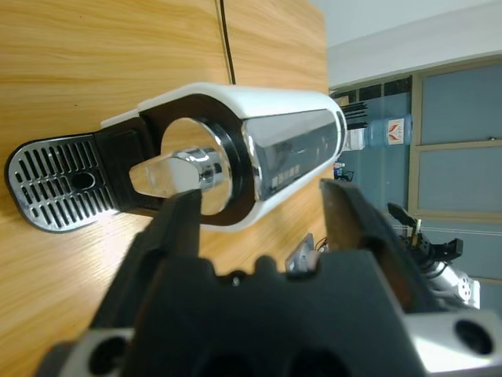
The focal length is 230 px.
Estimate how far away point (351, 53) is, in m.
1.950
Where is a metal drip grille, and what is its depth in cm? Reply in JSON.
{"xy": [58, 181], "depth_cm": 20.7}
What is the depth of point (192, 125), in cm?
14.5
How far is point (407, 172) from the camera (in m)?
2.530
